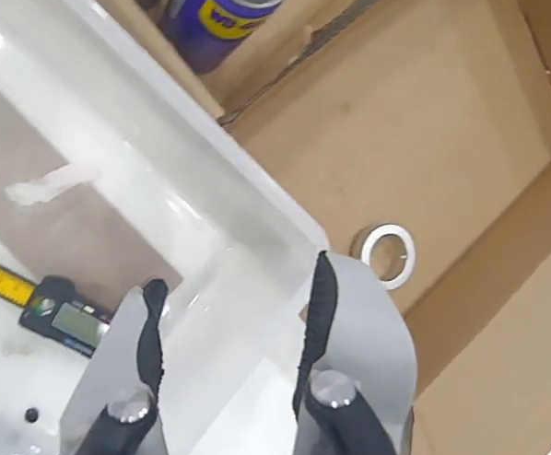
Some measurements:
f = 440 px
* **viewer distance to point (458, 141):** 379 mm
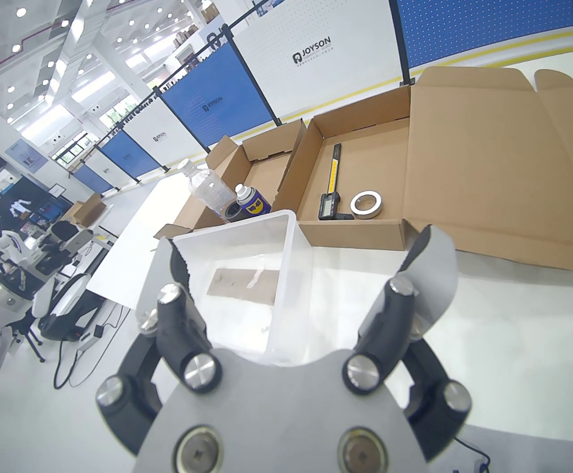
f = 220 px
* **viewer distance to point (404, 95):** 404 mm
